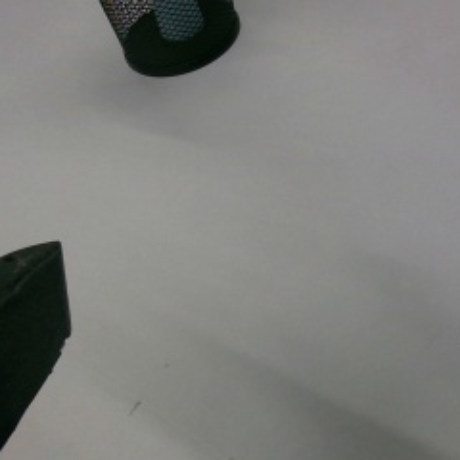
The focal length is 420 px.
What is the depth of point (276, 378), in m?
0.155
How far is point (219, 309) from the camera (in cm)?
17.5
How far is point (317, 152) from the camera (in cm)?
20.8
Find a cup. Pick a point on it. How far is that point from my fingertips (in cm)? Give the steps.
Where the fingertips would meet: at (263, 261), depth ≈ 11.2 cm
Cup: at (196, 43), depth ≈ 25.8 cm
Forward = object depth - fingertip depth = 25.8 - 11.2 = 14.6 cm
Right of the fingertips ≈ -3.0 cm
Down from the fingertips ≈ -12.5 cm
Straight-line distance = √(forward² + right² + down²) = √(14.6² + (-3.0)² + (-12.5)²) = 19.5 cm
